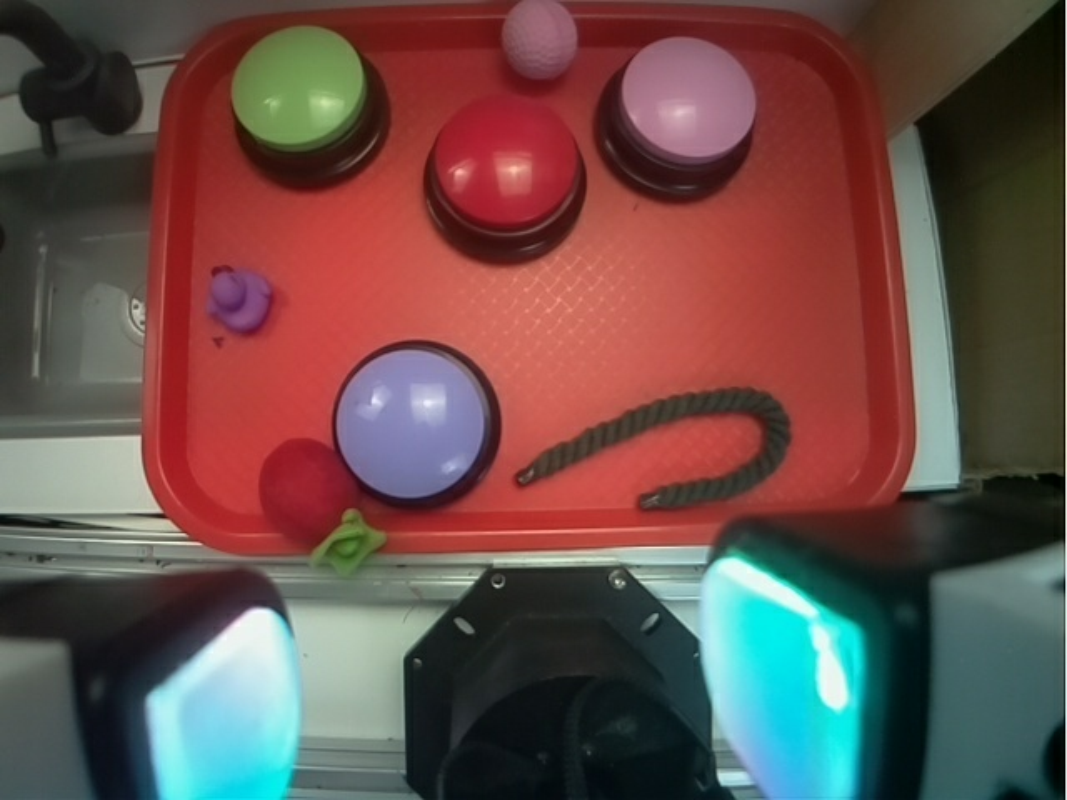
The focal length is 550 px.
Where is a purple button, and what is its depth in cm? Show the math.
Pixel: (687, 90)
Edge pixels: (622, 100), (754, 100)
Size in the image = 754 - 622 = 132 px
True size ≈ 7.0 cm
Depth = focal length · true size / size in the image = 550 · 7.0 / 132 = 29.2 cm
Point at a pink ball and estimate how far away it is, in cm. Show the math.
Pixel: (539, 37)
Edge pixels: (502, 40), (576, 40)
Size in the image = 576 - 502 = 74 px
True size ≈ 3.9 cm
Depth = focal length · true size / size in the image = 550 · 3.9 / 74 = 29.0 cm
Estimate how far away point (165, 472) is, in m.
0.272
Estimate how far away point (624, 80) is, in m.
0.281
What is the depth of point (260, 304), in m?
0.282
